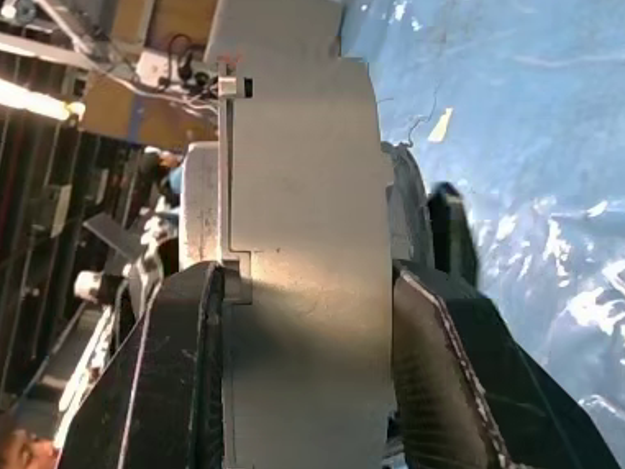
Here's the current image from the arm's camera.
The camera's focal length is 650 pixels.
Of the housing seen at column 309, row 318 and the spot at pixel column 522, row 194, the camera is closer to the housing seen at column 309, row 318.
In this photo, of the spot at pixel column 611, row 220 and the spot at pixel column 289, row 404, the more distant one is the spot at pixel column 611, row 220.
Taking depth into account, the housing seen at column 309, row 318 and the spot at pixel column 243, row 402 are 16 mm apart.
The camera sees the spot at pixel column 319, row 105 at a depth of 106 mm.
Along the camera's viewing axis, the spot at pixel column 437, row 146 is 450 mm out.
